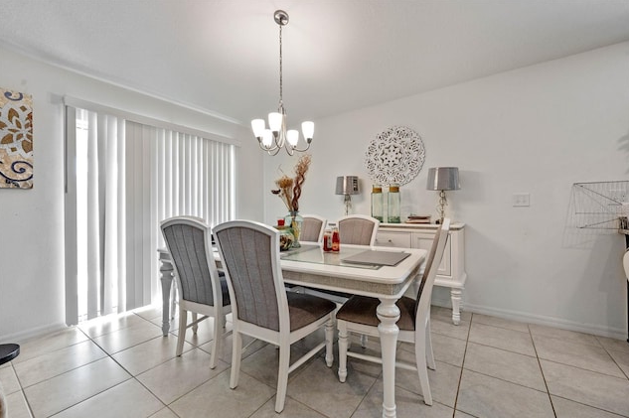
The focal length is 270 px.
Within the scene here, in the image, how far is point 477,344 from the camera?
216 centimetres

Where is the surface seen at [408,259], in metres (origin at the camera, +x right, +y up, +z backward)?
(0.62, -0.33, -1.78)

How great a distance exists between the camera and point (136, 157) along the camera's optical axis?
2886 millimetres

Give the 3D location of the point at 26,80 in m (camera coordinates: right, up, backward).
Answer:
(-2.42, 1.08, -2.27)

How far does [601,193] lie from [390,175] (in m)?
1.82

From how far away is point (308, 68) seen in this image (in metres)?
2.54

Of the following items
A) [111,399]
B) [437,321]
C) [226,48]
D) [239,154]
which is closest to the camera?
[111,399]

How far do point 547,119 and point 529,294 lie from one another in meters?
1.62

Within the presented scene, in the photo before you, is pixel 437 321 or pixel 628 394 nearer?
pixel 628 394

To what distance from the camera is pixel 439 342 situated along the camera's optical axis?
2201 mm

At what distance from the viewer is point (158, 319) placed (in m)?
2.69

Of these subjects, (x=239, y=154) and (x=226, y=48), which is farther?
(x=239, y=154)

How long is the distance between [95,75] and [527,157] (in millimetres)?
4182

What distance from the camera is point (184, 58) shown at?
233 cm

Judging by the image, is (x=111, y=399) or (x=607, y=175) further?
(x=607, y=175)

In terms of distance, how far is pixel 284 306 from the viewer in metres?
1.45

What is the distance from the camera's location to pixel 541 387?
1.64 metres

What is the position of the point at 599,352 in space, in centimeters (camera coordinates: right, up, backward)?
(210, -106, -201)

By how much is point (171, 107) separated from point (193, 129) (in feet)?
1.09

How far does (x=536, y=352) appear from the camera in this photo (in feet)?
6.64

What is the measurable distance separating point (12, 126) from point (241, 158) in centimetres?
237

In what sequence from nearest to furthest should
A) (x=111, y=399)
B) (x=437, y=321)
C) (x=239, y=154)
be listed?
(x=111, y=399), (x=437, y=321), (x=239, y=154)

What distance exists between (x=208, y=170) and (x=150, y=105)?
96cm
